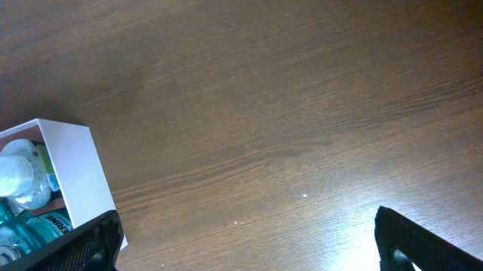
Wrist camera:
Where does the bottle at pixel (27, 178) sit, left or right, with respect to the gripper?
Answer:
Left, that's it.
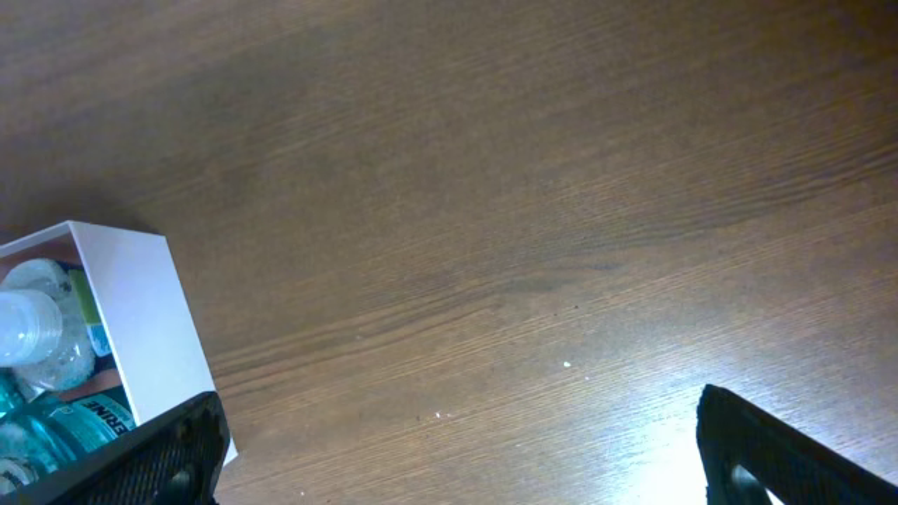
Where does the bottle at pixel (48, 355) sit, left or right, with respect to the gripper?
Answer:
Left, that's it.
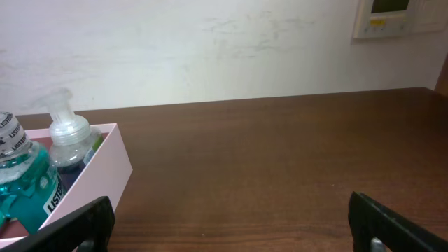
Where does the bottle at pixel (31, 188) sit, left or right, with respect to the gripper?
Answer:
Left, that's it.
